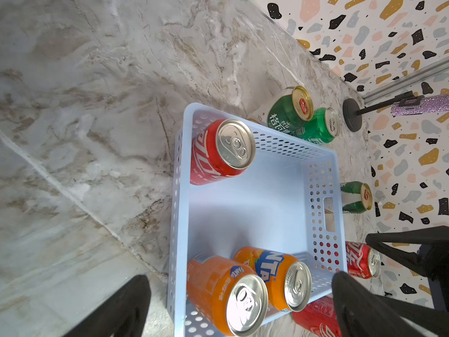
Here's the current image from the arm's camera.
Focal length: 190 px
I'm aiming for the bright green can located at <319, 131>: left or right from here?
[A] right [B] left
A

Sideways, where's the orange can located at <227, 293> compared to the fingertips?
1.2 cm to the left.

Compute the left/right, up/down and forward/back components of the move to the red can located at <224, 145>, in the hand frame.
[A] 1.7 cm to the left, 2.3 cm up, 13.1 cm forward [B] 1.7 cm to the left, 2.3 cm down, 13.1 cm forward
A

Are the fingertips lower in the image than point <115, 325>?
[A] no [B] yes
A

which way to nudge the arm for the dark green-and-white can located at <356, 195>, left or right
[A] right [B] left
A

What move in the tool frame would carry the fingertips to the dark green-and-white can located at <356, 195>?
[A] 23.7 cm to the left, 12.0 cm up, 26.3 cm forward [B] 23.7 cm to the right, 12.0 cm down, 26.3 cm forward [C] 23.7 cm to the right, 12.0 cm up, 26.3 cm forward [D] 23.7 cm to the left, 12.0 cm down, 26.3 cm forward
B

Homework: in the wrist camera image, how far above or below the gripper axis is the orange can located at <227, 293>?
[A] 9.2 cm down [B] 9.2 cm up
A

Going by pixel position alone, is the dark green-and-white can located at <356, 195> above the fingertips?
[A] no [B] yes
B

